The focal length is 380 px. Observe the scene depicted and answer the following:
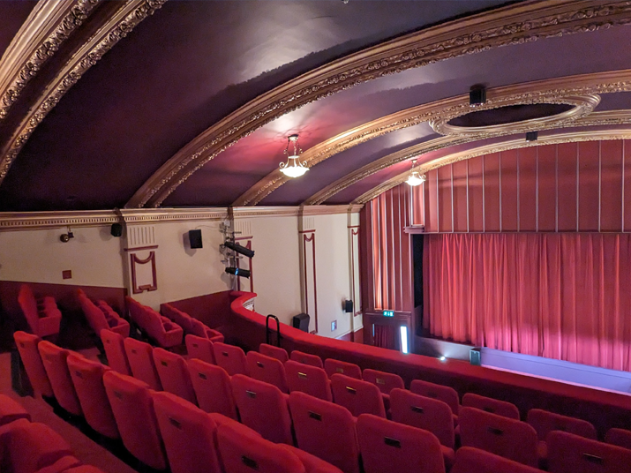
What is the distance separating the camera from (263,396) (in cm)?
219

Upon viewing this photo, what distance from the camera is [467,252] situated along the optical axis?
931 cm

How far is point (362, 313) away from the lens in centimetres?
1081

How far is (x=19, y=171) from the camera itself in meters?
3.95

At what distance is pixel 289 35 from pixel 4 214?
4240mm

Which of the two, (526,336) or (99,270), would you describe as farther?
(526,336)

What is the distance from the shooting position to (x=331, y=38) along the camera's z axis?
3035 mm

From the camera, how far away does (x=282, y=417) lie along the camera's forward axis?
2184mm

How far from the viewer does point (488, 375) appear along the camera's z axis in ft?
10.7

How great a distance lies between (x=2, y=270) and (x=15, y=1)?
386cm

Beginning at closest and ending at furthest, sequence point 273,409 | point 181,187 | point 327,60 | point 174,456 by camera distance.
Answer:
1. point 174,456
2. point 273,409
3. point 327,60
4. point 181,187

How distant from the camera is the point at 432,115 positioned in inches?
193

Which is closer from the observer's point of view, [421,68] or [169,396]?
[169,396]

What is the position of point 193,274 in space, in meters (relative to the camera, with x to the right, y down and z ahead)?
(-2.26, 0.69, 6.76)

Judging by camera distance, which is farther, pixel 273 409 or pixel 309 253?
pixel 309 253

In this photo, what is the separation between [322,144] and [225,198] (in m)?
2.29

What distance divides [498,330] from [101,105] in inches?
356

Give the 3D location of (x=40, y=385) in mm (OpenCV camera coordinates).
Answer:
(-2135, 1152, 2743)

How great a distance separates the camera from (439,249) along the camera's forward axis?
9.67 metres

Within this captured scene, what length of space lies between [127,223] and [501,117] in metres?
6.02

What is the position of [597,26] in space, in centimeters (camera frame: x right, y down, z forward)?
(195, -147, 282)

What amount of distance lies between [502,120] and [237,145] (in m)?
4.07

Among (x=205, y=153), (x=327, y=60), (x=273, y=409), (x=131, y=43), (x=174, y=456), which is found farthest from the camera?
(x=205, y=153)
